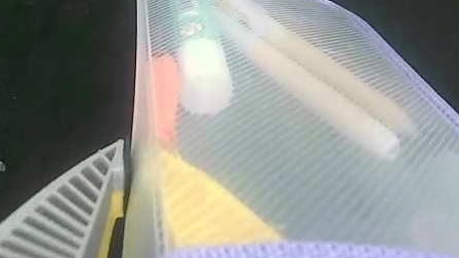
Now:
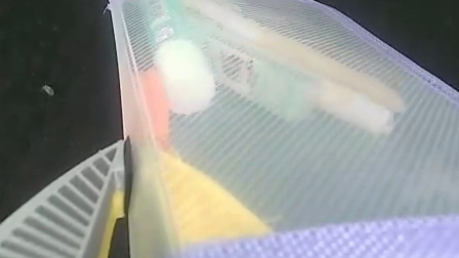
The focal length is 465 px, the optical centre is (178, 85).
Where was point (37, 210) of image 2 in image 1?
on the gripper
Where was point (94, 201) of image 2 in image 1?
on the gripper
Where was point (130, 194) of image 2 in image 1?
moved
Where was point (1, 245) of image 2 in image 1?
on the gripper
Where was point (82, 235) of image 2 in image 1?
on the gripper
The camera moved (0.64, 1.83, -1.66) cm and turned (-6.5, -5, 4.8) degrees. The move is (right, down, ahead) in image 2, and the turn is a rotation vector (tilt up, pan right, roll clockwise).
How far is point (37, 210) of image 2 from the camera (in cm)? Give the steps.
Match in image 1: it moves with the camera, so can't triangulate
Depth ≈ 9.4 cm
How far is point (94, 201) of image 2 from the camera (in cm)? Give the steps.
Match in image 1: it moves with the camera, so can't triangulate
Depth ≈ 10.1 cm
